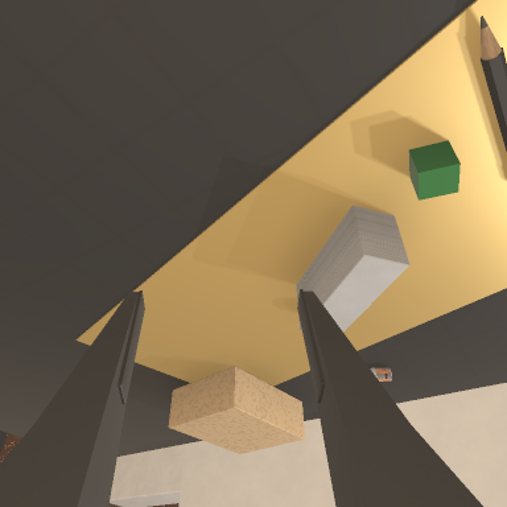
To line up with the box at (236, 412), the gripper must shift right.
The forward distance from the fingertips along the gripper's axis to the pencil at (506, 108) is 121 mm.
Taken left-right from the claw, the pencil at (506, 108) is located 147 mm right.
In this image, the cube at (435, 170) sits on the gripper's right.
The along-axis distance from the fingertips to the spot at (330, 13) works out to 127 mm.
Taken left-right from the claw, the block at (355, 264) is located 84 mm right.
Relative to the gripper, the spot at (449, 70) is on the right.
